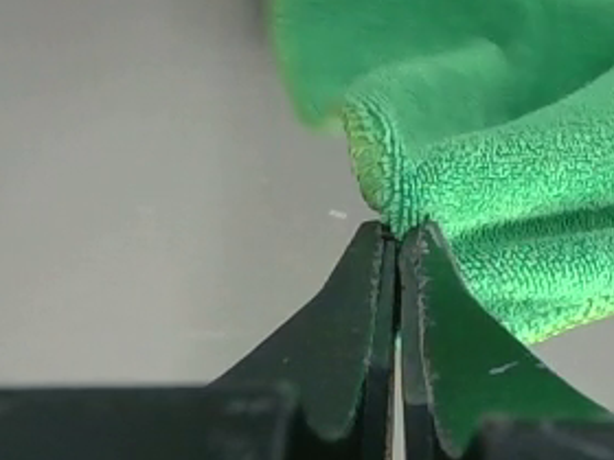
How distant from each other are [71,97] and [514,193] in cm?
12.9

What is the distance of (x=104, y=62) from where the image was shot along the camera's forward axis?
0.779 ft

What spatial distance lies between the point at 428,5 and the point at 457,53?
0.020 m

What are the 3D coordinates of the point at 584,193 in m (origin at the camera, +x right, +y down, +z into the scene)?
(0.059, -0.008, 0.177)

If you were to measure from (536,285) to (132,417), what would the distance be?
15.4 cm

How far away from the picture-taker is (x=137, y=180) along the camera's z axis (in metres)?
0.254

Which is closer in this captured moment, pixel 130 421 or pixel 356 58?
pixel 130 421

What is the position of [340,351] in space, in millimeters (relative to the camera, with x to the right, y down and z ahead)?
(4, 12, 90)

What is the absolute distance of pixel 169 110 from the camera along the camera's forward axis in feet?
0.822

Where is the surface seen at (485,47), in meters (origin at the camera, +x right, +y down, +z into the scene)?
(0.059, -0.060, 0.272)

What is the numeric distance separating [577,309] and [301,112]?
11.7cm

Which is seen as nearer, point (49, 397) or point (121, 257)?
point (49, 397)

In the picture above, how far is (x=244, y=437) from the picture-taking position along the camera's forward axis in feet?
0.117

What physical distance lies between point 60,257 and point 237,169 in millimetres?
57

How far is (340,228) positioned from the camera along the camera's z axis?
0.290 meters

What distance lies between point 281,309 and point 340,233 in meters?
0.032

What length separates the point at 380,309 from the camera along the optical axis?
10.3cm

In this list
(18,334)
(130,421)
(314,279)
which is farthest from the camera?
(314,279)

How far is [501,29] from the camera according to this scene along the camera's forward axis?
27.7cm

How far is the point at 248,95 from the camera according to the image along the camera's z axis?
0.259 m

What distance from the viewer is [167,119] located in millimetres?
251

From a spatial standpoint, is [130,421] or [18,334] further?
[18,334]

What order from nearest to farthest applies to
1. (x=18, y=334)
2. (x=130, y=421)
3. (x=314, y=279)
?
(x=130, y=421) → (x=18, y=334) → (x=314, y=279)
